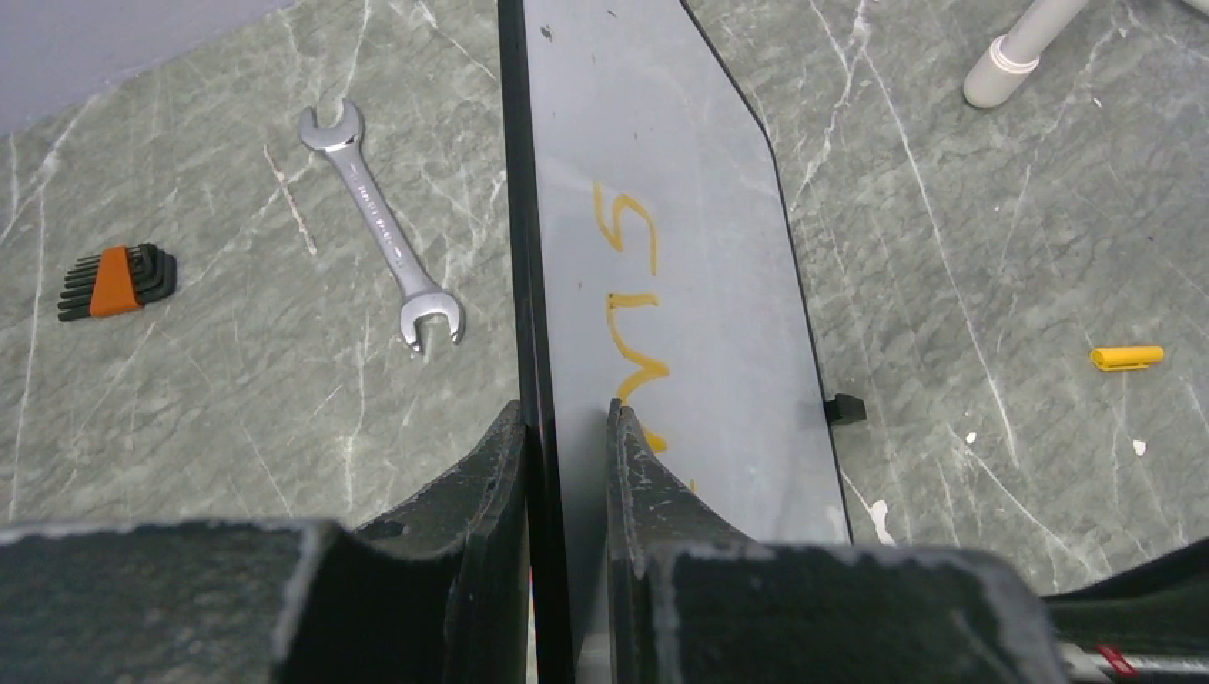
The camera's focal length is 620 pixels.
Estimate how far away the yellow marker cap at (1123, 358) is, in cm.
37.5
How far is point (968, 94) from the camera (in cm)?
45.4
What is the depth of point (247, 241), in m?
0.441
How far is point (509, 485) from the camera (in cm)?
9.4
